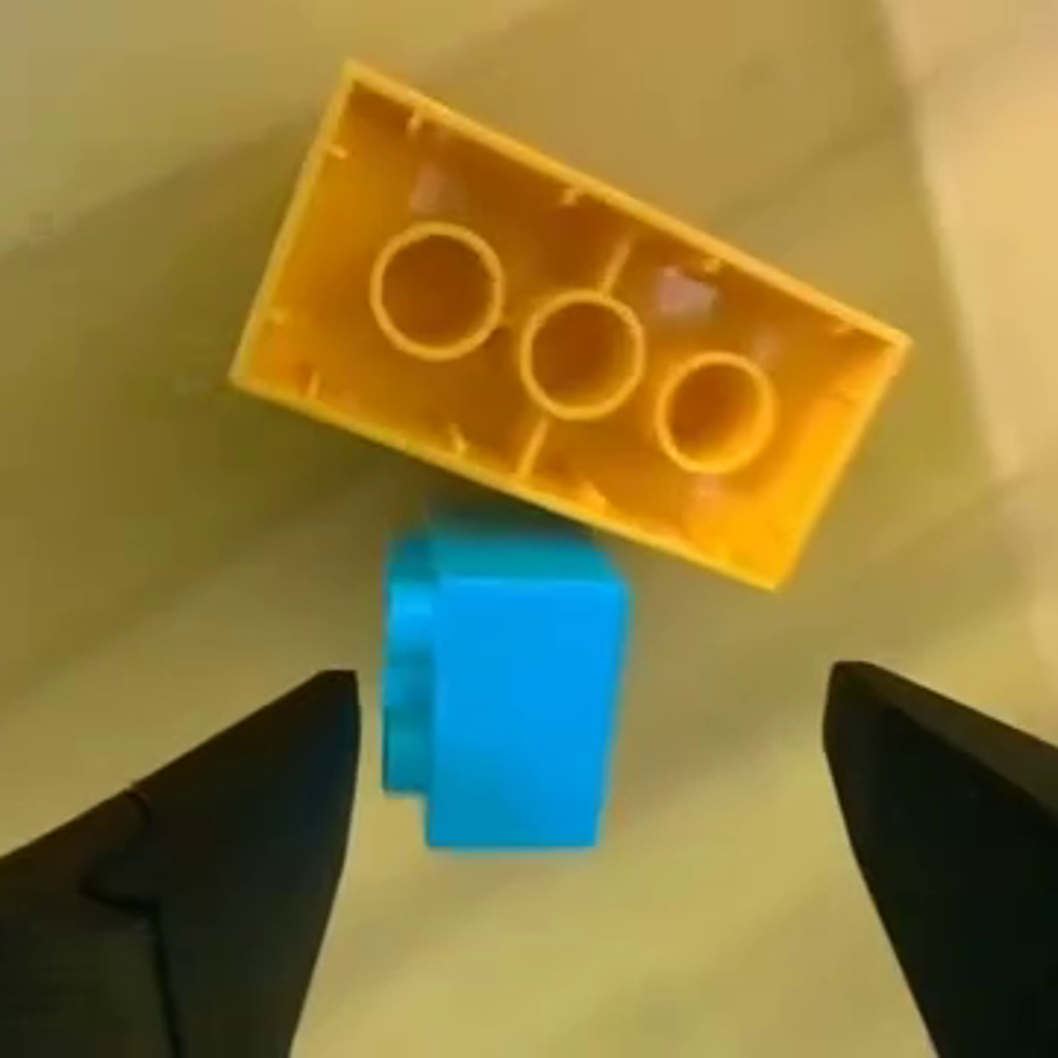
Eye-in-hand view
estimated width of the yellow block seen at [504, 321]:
3.1 centimetres.
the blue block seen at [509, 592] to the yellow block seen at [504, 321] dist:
2.7 centimetres.
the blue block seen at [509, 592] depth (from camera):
9.5 centimetres.
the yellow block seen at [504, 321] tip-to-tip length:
6.2 centimetres.
